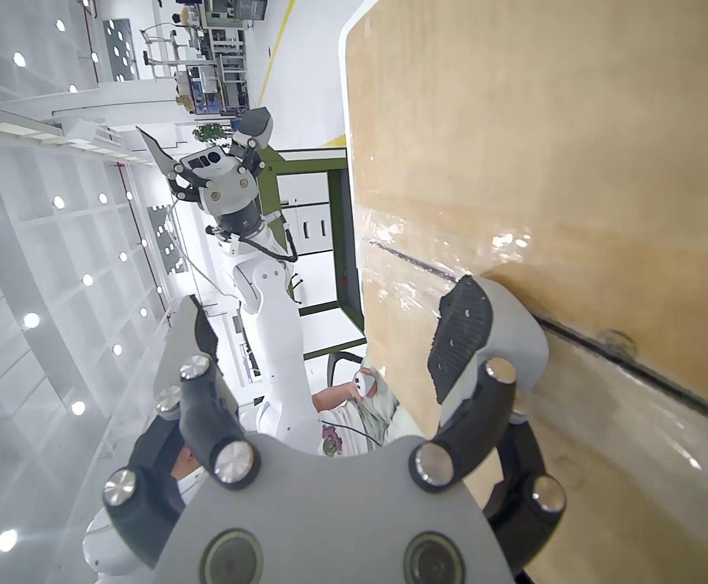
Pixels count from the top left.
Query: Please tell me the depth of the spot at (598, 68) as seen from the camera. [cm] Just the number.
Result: 4.7
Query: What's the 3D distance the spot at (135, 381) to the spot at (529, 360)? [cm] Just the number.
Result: 698.9
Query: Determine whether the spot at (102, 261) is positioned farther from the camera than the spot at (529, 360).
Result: Yep.
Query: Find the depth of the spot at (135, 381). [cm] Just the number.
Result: 518.7
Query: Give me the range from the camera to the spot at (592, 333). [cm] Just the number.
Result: 6.6
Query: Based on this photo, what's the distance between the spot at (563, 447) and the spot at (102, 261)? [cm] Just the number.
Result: 724.7
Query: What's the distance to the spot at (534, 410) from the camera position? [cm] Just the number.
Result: 8.9
